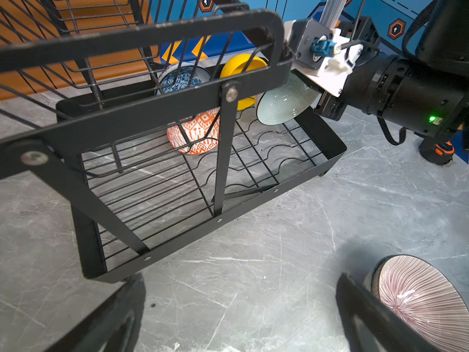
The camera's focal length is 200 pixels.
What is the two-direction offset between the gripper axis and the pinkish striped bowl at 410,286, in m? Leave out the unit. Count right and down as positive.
+0.244, +0.175

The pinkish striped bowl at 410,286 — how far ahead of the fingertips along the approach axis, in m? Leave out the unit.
0.119

